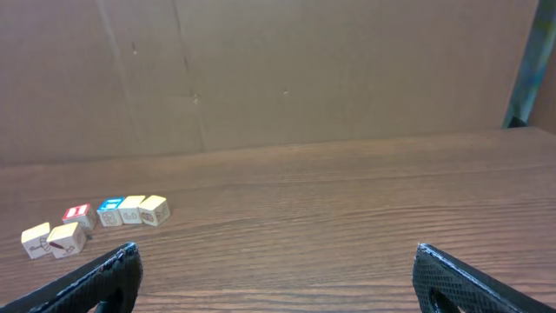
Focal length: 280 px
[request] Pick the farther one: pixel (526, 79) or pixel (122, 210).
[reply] pixel (526, 79)
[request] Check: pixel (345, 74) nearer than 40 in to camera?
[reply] yes
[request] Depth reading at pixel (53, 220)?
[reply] about 17.7 in
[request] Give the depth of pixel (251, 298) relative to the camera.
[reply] about 11.5 in
